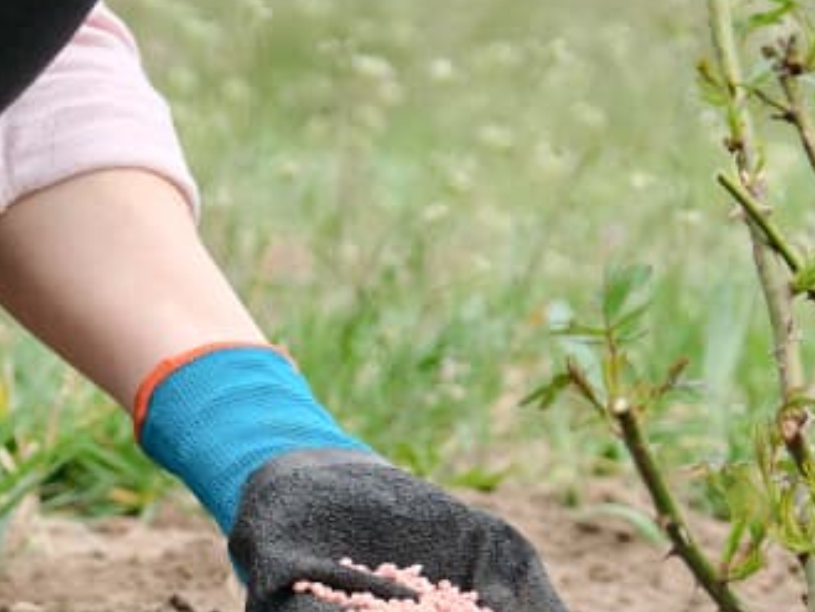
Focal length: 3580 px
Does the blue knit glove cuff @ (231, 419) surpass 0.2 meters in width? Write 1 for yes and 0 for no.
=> 0
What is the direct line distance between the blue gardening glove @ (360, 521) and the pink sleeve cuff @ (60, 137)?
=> Approximately 0.22 meters.
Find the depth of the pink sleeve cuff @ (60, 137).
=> Approximately 1.50 meters.
